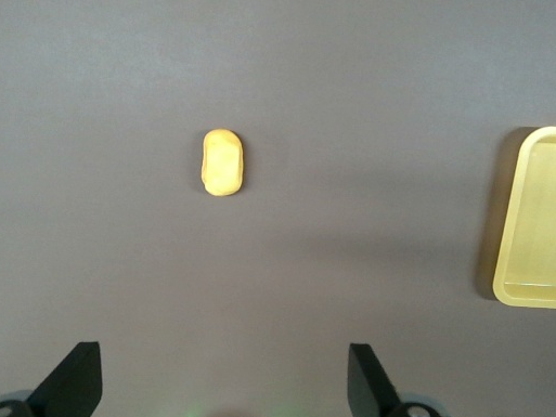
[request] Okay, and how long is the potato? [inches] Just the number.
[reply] 3.6
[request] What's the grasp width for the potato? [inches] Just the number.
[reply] 2.3
